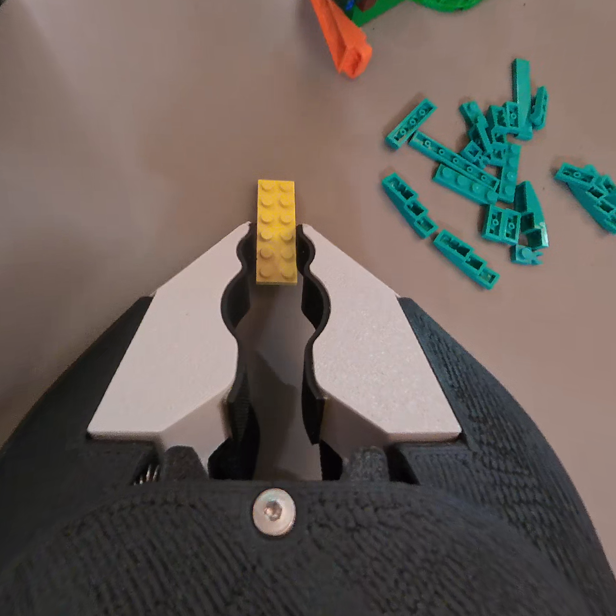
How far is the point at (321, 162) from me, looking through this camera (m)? 0.164 metres.
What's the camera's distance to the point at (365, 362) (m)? 0.081 metres.
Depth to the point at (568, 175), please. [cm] 18.6 centimetres.
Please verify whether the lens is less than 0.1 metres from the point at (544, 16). No.
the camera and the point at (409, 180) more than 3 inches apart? Yes.
